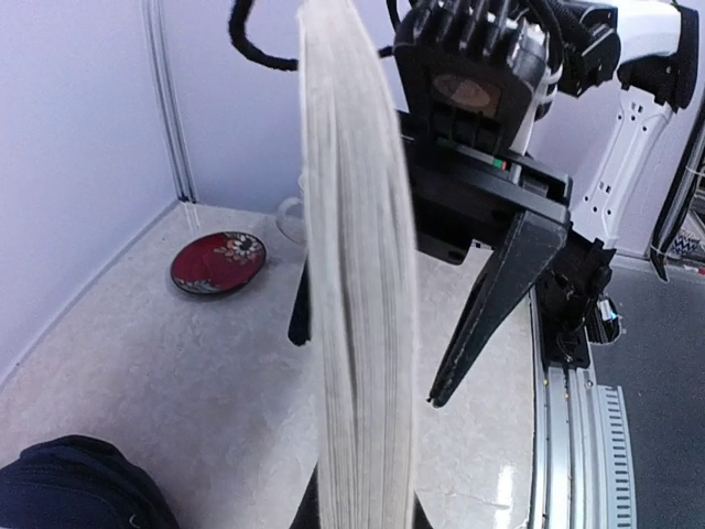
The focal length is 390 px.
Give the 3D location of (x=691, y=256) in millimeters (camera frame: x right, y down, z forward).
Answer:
(725, -19, 614)

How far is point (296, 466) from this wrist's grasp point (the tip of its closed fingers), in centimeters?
31.7

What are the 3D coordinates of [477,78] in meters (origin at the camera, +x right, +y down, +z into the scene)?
(0.033, -0.049, 0.092)

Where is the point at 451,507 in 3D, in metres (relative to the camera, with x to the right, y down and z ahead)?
(0.096, 0.239, 0.325)

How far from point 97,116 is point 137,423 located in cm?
51.3

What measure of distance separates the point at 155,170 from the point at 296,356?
20.95 inches

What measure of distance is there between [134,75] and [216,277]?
43.7cm

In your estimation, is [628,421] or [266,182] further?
[266,182]

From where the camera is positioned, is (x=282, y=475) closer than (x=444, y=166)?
No

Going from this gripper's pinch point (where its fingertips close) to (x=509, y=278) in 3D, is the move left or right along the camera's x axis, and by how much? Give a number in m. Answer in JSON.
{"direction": "right", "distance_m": 0.056}

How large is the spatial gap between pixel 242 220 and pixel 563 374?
23.84 inches

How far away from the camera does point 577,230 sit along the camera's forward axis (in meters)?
0.417

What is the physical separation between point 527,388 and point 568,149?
0.414 m

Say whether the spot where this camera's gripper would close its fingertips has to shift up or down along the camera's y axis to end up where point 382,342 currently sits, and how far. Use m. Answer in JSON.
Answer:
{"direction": "up", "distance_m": 0.039}

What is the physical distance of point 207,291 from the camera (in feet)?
1.820

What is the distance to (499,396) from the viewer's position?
0.426m

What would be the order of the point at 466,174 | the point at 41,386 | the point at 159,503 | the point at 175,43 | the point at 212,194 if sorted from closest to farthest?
the point at 466,174, the point at 159,503, the point at 41,386, the point at 175,43, the point at 212,194

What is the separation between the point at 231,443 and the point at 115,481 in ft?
0.462

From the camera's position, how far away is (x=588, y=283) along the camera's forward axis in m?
0.442

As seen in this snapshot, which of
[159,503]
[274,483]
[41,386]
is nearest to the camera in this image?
[159,503]

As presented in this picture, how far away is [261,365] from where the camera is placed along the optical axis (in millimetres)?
467

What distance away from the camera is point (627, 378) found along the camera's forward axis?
426mm

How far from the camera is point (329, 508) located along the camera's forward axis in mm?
61

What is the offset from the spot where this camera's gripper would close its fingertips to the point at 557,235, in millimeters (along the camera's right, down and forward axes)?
(73, -62, 34)

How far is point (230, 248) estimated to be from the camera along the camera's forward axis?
0.642m

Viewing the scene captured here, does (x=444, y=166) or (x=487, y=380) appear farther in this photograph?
(x=487, y=380)

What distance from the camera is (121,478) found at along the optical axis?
27.3 centimetres
